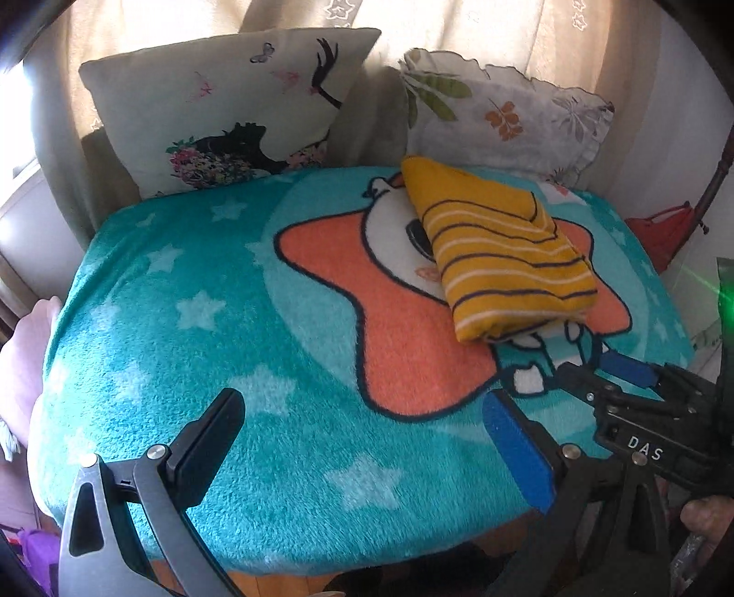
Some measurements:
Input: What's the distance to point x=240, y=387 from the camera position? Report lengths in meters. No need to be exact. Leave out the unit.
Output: 0.22
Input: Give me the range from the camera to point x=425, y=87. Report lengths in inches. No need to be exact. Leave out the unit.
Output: 12
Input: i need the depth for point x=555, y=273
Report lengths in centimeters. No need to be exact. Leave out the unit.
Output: 26
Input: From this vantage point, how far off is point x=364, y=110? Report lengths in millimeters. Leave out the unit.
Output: 383
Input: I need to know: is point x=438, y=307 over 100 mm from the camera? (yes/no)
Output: yes
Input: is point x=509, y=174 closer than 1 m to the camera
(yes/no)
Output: yes
